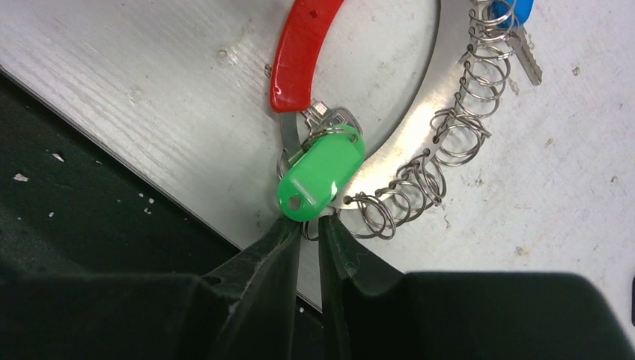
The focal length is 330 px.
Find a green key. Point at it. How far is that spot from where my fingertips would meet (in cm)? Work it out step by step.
Where the fingertips would meet: pixel (308, 219), depth ~ 14.9 cm
Green key: pixel (320, 174), depth ~ 12.7 cm
Ahead = object depth - fingertip depth = 12.7 - 14.9 = -2.2 cm
Right of the fingertips ~ 0.5 cm
Down from the fingertips ~ -2.0 cm
Total distance = sqrt(ahead**2 + right**2 + down**2) = sqrt((-2.2)**2 + 0.5**2 + (-2.0)**2) = 3.0 cm
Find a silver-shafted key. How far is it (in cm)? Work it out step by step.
Position in the image: (532, 69)
Edge pixels: (516, 37), (539, 83)
Apparent size = sqrt((539 - 516)**2 + (83 - 37)**2) = 51 px
Actual size ~ 2.9 cm
Depth = focal length * actual size / apparent size = 330 * 2.9 / 51 = 18.8 cm
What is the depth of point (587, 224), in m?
0.205
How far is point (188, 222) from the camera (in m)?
0.141
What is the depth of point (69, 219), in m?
0.127
